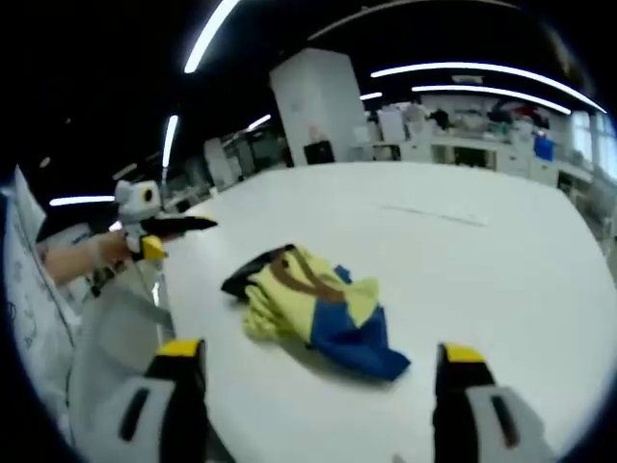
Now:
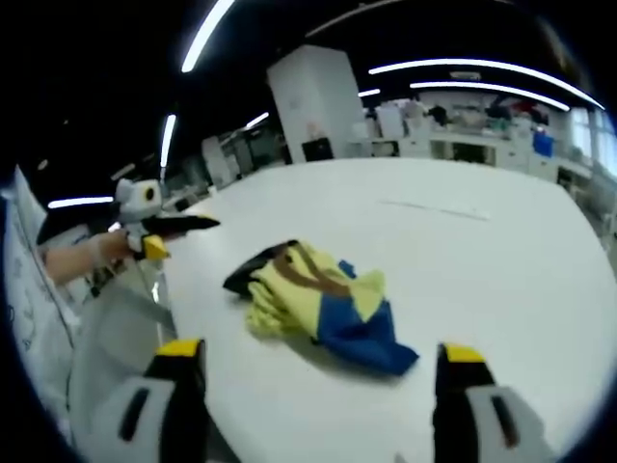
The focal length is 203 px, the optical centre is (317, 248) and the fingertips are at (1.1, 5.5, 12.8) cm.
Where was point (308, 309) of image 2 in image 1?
[303, 314]
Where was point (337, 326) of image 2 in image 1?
[331, 331]
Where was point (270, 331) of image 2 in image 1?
[266, 334]
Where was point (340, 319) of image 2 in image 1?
[334, 324]
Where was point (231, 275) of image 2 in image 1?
[229, 278]
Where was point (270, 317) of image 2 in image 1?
[266, 321]
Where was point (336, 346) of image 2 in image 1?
[331, 351]
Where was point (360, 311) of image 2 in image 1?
[354, 317]
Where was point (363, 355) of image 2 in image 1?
[356, 360]
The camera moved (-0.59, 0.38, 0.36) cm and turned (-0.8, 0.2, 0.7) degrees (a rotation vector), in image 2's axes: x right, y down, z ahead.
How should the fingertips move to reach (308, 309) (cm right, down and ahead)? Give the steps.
Match in image 1: (303, 314)
Lens distortion: small
With the camera's turn undone = (303, 314) rotated by (0.8, -0.2, -0.7) degrees = (303, 311)
Shift in x = 303 - 308 = -5 px, too small to triangulate
Depth ~ 20.7 cm
Right of the camera ~ -0.9 cm
Down from the camera ~ 6.4 cm
From the fingertips = (right, down, depth) - fingertips = (-0.9, 6.4, 20.7) - (1.1, 5.5, 12.8) = (-2.0, 0.9, 7.9) cm
Is that point where the fingertips would close? no
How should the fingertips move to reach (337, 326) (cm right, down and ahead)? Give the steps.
Match in image 1: (331, 331)
Lens distortion: small
With the camera's turn undone = (331, 331) rotated by (0.8, -0.2, -0.7) degrees = (331, 328)
Shift in x = 331 - 337 = -6 px, too small to triangulate
Depth ~ 19.4 cm
Right of the camera ~ 2.0 cm
Down from the camera ~ 7.9 cm
From the fingertips = (right, down, depth) - fingertips = (2.0, 7.9, 19.4) - (1.1, 5.5, 12.8) = (0.9, 2.4, 6.6) cm
Is that point where the fingertips would close? no
